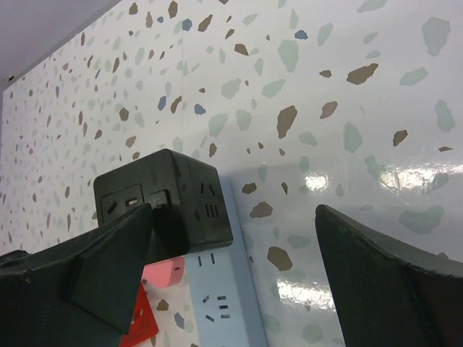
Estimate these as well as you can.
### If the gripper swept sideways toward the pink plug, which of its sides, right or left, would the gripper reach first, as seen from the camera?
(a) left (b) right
b

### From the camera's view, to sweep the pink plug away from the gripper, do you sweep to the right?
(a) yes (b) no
b

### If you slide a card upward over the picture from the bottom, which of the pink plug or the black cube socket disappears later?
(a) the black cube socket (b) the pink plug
a

